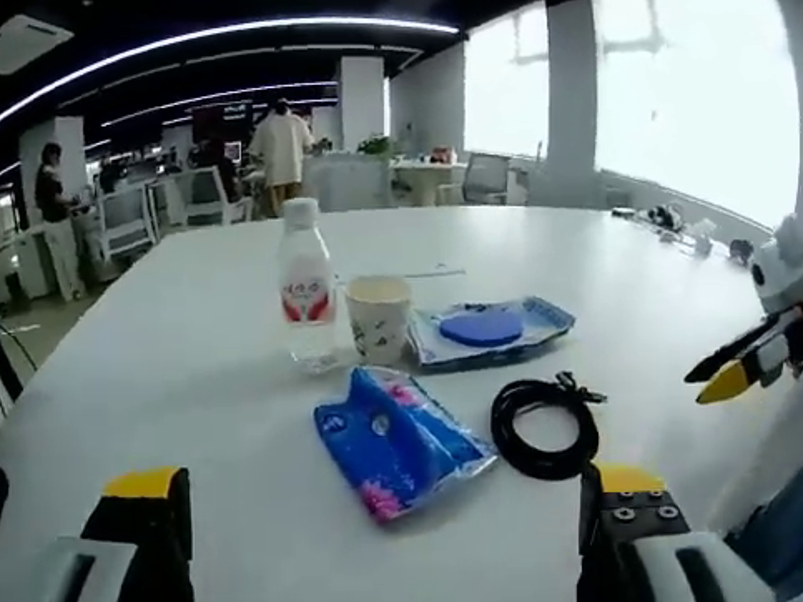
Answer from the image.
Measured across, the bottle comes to 5 centimetres.
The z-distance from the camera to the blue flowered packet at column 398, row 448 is 25 centimetres.
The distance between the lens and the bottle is 31 centimetres.
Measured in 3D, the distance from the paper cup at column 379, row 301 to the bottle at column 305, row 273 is 7 centimetres.
